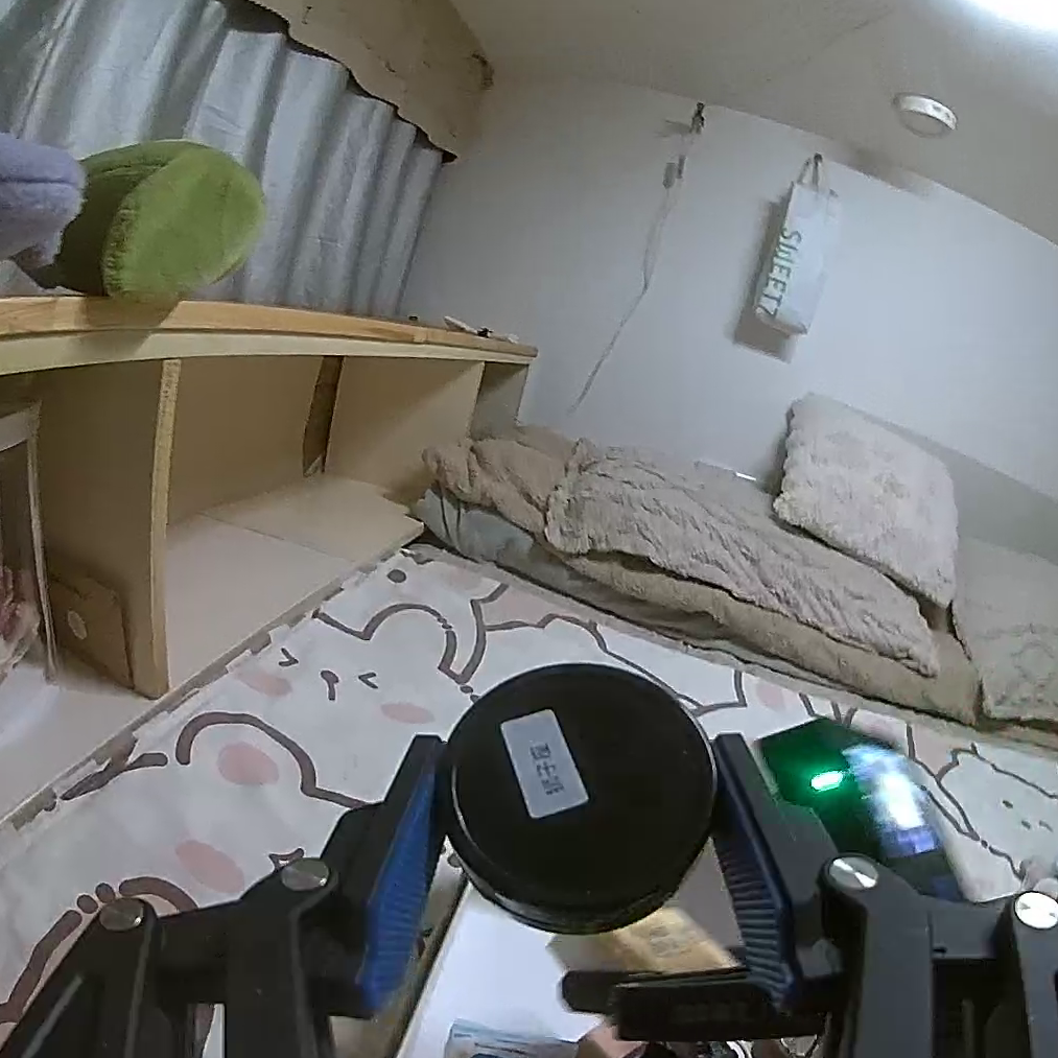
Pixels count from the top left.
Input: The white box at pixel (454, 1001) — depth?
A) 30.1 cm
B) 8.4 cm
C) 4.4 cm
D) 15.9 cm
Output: A)
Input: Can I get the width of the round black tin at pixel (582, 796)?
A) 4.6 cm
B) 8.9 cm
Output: A)
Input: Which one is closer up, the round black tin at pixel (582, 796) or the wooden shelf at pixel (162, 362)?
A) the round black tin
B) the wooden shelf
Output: A)
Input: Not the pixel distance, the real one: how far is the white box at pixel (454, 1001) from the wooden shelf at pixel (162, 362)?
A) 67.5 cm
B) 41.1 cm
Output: B)
